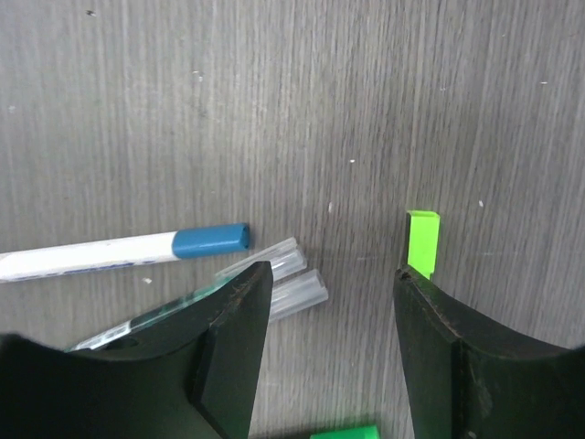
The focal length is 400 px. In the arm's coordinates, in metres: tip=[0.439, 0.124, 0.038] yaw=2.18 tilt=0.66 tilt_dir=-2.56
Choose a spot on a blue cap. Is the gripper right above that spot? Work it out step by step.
Blue cap: at (217, 240)
Going straight down, the gripper lands at: (328, 252)
Offset right in the picture ≈ -0.046 m
Offset up in the picture ≈ 0.007 m
Picture right, in the arm's axes = (cos(yaw), sin(yaw)) = (cos(2.18), sin(2.18)) = (-0.572, 0.820)
Picture up, in the arm's axes = (-sin(yaw), cos(yaw)) = (-0.820, -0.572)
Move = offset right · picture right + offset up · picture up = -0.046 · (-0.572, 0.820) + 0.007 · (-0.820, -0.572) = (0.021, -0.042) m
New position = tip + move = (0.439, 0.124) + (0.021, -0.042) = (0.460, 0.082) m
Distance to move = √(0.021² + (-0.042)²) = 0.047 m
Lined up (within 0.02 m)? 0.047 ≥ 0.02, so no
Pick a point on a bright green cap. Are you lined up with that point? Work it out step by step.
Bright green cap: at (423, 219)
Going straight down, the gripper lands at: (328, 252)
Offset right in the picture ≈ 0.038 m
Offset up in the picture ≈ 0.018 m
Picture right, in the arm's axes = (cos(yaw), sin(yaw)) = (cos(2.18), sin(2.18)) = (-0.572, 0.820)
Picture up, in the arm's axes = (-sin(yaw), cos(yaw)) = (-0.820, -0.572)
Move = offset right · picture right + offset up · picture up = 0.038 · (-0.572, 0.820) + 0.018 · (-0.820, -0.572) = (-0.036, 0.021) m
New position = tip + move = (0.439, 0.124) + (-0.036, 0.021) = (0.403, 0.145) m
Distance to move = √((-0.036)² + 0.021²) = 0.042 m
Lined up (within 0.02 m)? 0.042 ≥ 0.02, so no
